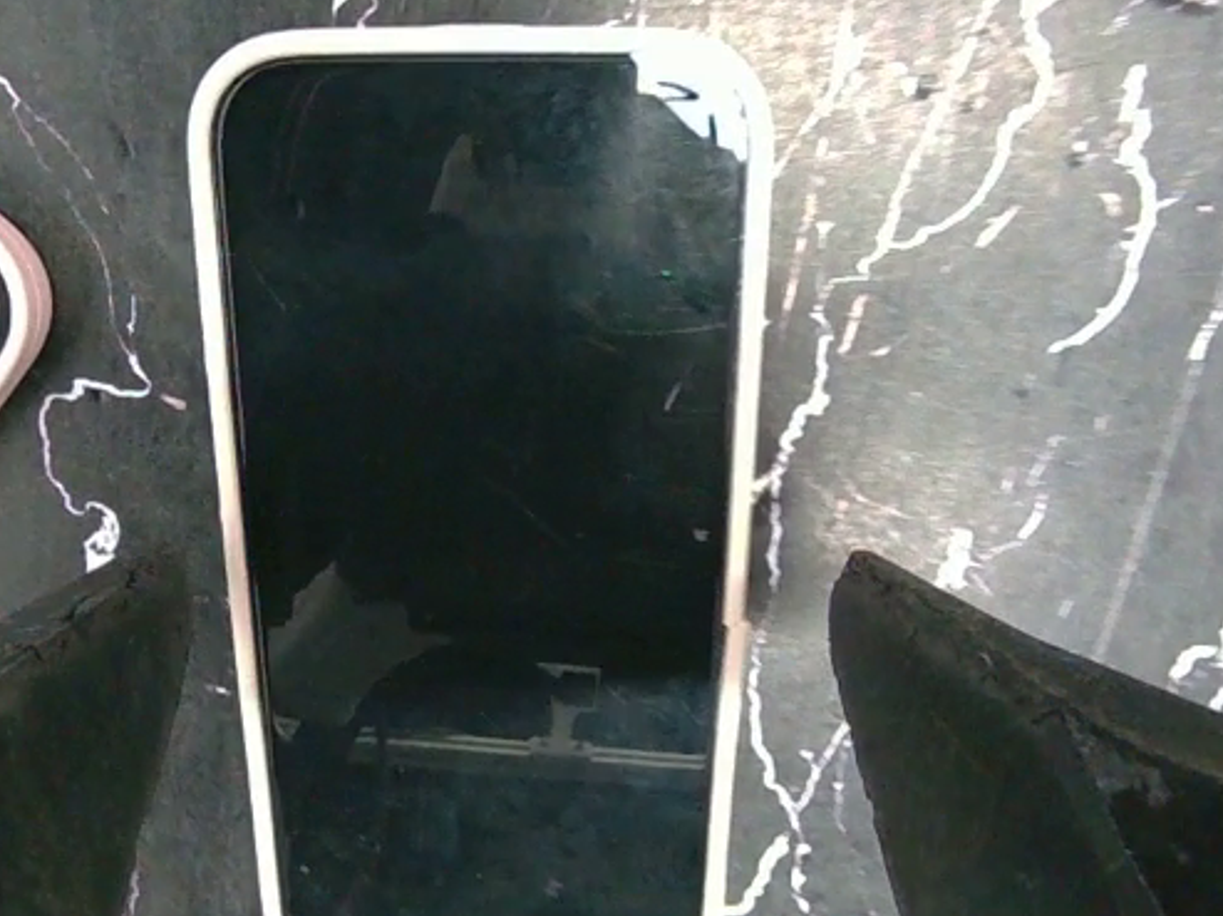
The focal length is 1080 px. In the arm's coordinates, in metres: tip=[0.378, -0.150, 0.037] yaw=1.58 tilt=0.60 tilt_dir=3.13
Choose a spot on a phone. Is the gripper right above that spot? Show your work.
Phone: at (480, 189)
Spot straight below the gripper: (507, 556)
Error right in the image: about -0.004 m
Error up in the image: about 0.052 m
Image right, in the arm's axes = (cos(yaw), sin(yaw)) = (cos(1.58), sin(1.58)) = (-0.009, 1.000)
Image up, in the arm's axes = (-sin(yaw), cos(yaw)) = (-1.000, -0.009)
Move = error right * image right + error up * image up = -0.004 * (-0.009, 1.000) + 0.052 * (-1.000, -0.009) = (-0.052, -0.004) m
Target = tip + move = (0.378, -0.150) + (-0.052, -0.004) = (0.326, -0.154) m
Length of the move = sqrt((-0.052)^2 + (-0.004)^2) = 0.052 m
Lined up (within 0.02 m)? 0.052 >= 0.02, so no
